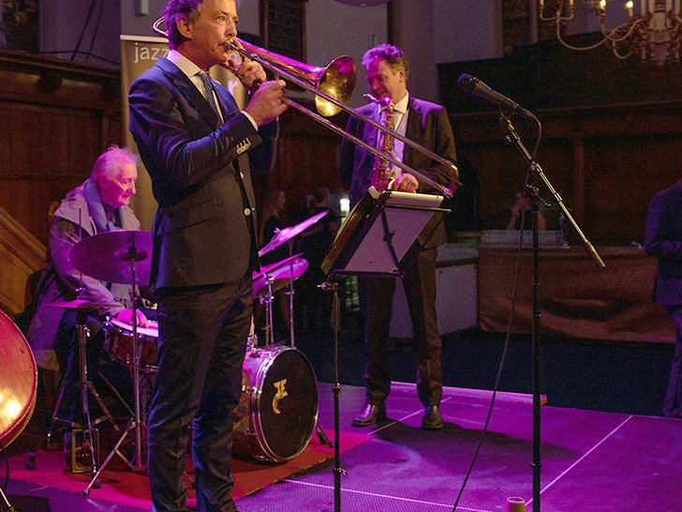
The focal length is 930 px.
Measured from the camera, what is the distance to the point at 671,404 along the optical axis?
5.69 metres

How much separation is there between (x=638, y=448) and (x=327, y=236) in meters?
5.80

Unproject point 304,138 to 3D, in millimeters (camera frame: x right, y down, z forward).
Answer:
(-476, -1533, 12161)

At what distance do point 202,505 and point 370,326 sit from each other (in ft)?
6.60

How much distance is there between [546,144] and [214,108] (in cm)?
1174

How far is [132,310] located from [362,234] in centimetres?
162

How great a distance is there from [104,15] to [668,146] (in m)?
8.17

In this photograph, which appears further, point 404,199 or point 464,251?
point 464,251

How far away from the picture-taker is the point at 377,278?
4833 mm

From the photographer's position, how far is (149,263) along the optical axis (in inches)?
155

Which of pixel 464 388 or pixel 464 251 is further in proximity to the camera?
pixel 464 251

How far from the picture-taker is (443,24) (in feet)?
50.4

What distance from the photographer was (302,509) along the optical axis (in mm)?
3569

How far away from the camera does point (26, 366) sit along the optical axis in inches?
148

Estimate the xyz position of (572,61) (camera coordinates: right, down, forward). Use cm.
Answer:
(330, -281, 1390)

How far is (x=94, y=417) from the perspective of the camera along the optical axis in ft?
15.1

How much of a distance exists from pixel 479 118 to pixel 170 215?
1222 cm

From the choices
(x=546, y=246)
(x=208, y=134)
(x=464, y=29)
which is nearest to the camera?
(x=208, y=134)

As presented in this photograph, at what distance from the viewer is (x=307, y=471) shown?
4.09 m

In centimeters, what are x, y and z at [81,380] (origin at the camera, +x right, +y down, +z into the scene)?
(-117, 56, 411)

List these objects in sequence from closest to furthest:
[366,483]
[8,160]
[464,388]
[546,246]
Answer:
[366,483] → [464,388] → [8,160] → [546,246]

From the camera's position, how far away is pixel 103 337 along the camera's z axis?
429 centimetres

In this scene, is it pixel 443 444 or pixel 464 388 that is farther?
pixel 464 388
